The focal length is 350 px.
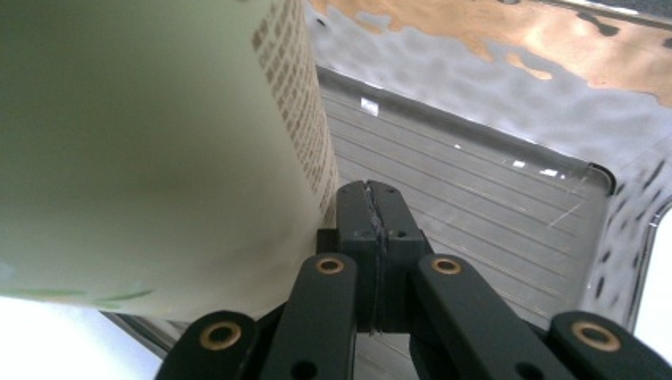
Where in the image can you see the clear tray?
(509, 208)

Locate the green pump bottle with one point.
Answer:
(149,151)

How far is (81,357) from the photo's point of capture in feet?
0.52

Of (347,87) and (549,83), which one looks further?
(347,87)

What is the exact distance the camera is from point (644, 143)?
14.1cm

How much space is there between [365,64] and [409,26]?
4.0 centimetres

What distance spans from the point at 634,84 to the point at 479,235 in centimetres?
8.1

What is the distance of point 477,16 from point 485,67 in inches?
0.97

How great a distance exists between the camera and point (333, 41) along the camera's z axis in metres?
0.19

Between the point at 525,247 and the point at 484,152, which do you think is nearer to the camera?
the point at 525,247

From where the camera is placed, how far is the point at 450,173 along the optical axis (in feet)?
0.57

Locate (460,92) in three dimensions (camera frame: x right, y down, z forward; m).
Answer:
(0.063, -0.049, 0.173)

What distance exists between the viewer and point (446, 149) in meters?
0.18

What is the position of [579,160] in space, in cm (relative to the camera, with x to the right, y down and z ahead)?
(11.9, -1.4, 16.7)

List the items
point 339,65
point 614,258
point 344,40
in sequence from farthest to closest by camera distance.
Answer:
point 339,65 > point 344,40 > point 614,258

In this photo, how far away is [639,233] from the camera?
127 millimetres

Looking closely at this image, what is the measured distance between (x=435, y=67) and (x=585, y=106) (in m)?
0.07

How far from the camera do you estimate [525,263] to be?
0.15 metres

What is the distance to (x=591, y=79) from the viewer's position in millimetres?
133
